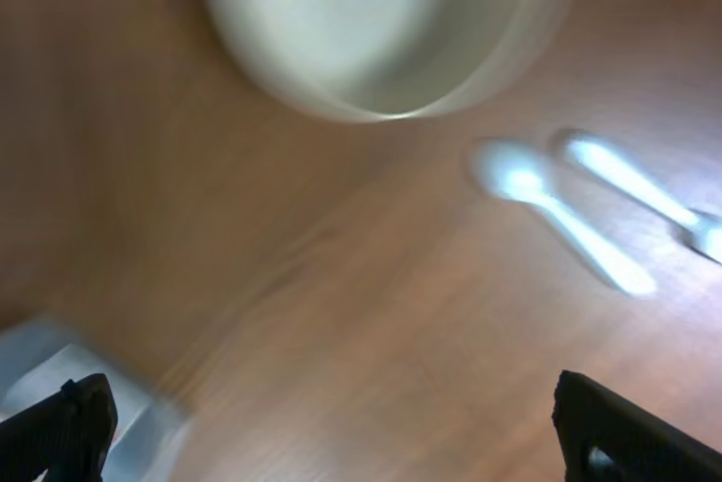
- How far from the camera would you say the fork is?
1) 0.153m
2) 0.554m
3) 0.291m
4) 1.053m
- 3) 0.291m
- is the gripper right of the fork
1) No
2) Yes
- 1) No
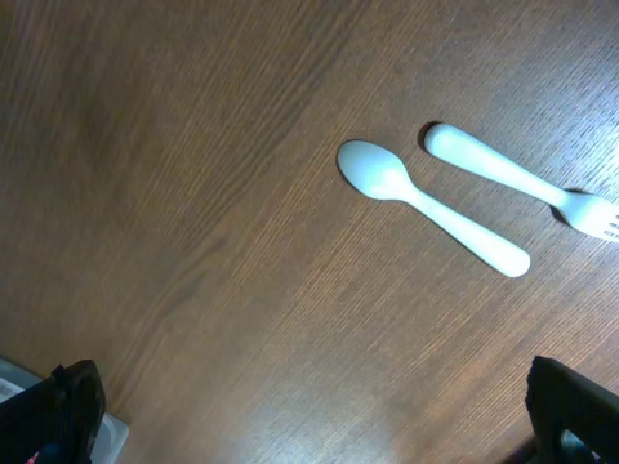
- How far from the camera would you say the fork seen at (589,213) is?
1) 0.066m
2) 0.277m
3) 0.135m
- 2) 0.277m
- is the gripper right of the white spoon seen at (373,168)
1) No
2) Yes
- 1) No
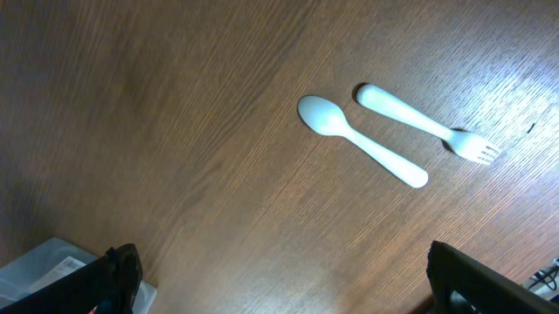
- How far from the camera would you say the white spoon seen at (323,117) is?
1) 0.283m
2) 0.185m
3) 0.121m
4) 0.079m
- 1) 0.283m
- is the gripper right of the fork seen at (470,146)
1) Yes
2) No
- 2) No
